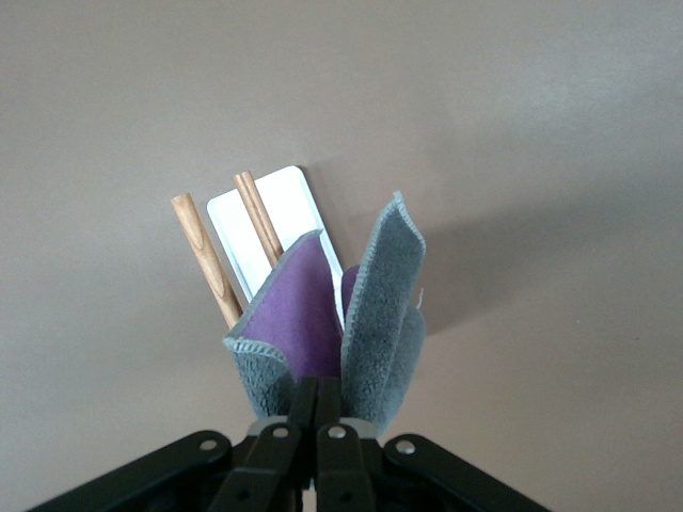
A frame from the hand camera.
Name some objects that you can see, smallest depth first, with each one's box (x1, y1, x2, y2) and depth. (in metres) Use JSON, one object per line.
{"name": "wooden stick", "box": [171, 193, 242, 329], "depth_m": 0.305}
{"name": "wooden stick", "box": [234, 171, 283, 267], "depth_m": 0.315}
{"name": "white plastic board", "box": [207, 166, 343, 319], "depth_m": 0.408}

